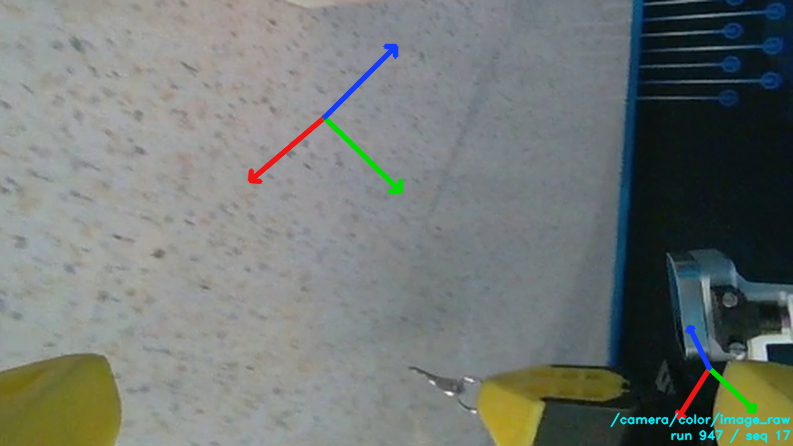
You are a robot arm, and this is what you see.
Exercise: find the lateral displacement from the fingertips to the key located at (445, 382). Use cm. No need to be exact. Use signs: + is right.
+2

